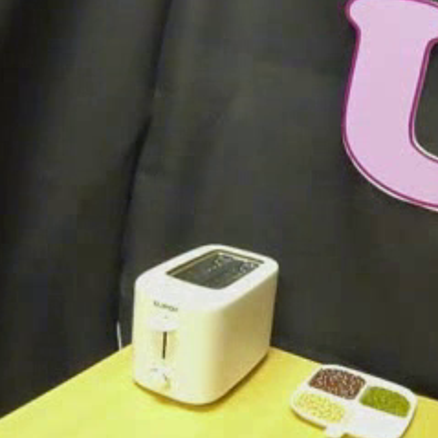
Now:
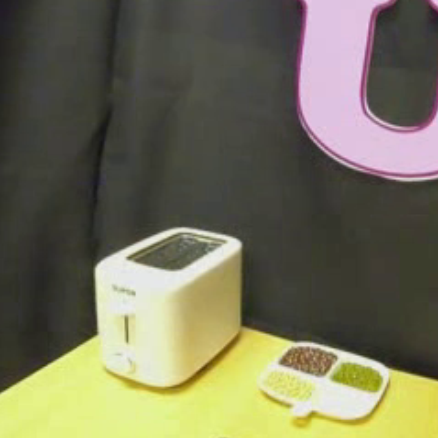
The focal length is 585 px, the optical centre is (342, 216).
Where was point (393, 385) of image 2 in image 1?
[420, 410]
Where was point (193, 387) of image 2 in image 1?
[225, 405]
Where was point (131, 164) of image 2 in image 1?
[167, 177]
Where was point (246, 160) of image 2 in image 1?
[283, 180]
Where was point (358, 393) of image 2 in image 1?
[387, 417]
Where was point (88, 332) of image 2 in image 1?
[113, 344]
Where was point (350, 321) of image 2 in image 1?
[379, 346]
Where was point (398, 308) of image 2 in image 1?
[428, 335]
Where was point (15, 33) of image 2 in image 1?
[62, 36]
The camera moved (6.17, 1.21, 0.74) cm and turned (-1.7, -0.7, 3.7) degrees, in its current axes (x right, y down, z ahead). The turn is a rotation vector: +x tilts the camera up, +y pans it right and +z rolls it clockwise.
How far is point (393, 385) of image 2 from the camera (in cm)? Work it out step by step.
Match in image 1: (420, 410)
Lens distortion: too large to triangulate
Depth: about 75.1 cm
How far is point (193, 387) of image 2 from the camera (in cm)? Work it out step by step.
Match in image 1: (225, 405)
Lens distortion: too large to triangulate
Depth: about 67.2 cm
